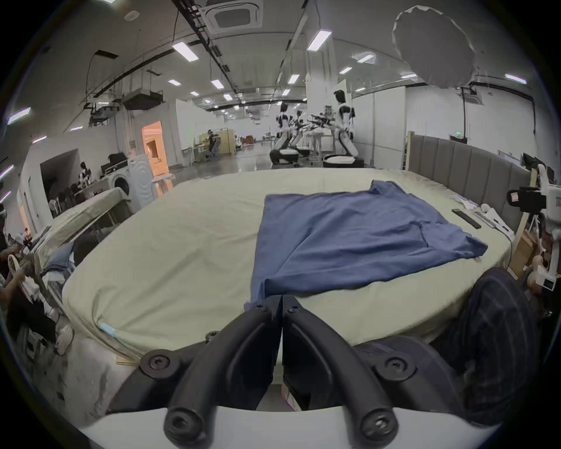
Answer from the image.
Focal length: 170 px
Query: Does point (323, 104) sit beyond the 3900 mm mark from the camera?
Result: Yes
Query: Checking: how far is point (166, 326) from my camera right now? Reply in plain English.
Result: Point (166, 326) appears at a camera distance of 189 mm.
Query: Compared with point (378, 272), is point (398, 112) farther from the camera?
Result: Yes
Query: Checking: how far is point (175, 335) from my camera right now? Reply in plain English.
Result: Measured from the camera, point (175, 335) is 178 mm away.
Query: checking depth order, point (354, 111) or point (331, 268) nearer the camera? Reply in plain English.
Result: Comparing point (354, 111) and point (331, 268), the smaller distance from the camera belongs to point (331, 268).
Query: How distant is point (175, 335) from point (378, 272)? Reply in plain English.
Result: The estimated distance from point (175, 335) to point (378, 272) is 351 mm.
